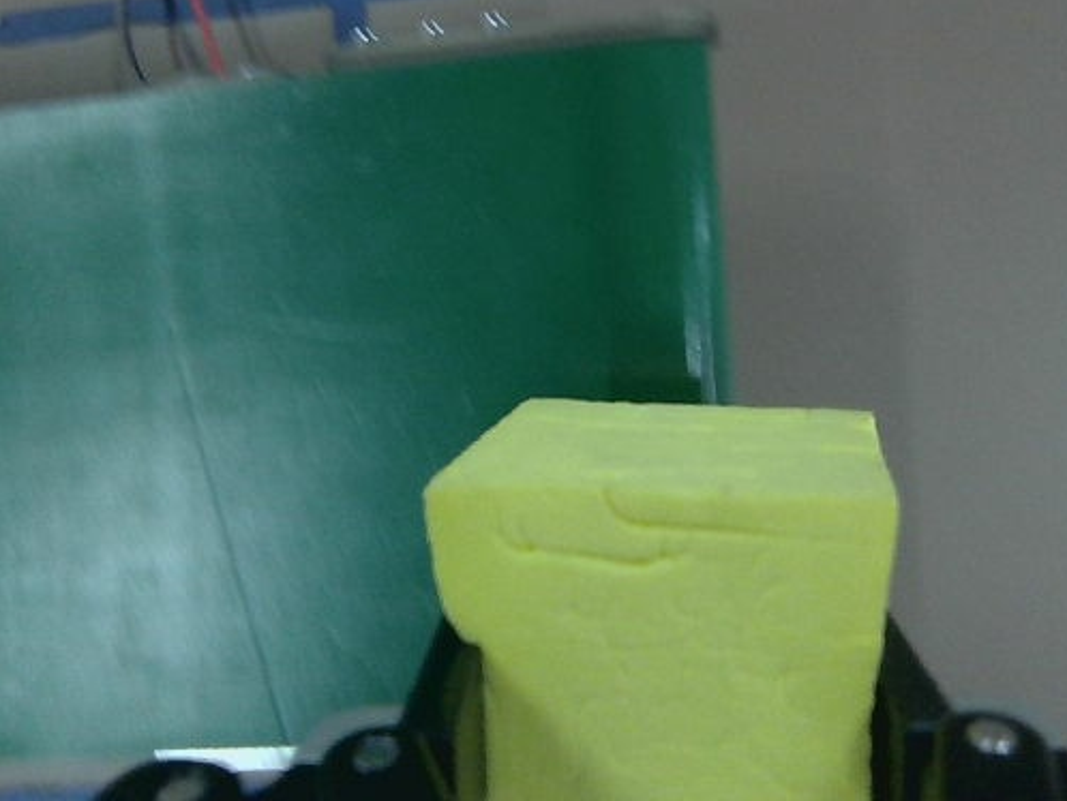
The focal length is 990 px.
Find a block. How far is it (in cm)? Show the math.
Pixel: (663, 575)
Endpoints: (442, 600), (885, 600)
Size in pixels = 885 − 442 = 443 px
Physical size ≈ 6.0 cm
Depth = focal length × physical size / size in pixels = 990 × 6.0 / 443 = 13.4 cm
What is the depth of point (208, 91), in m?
0.21
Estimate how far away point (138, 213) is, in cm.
21.9
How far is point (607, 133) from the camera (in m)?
0.21
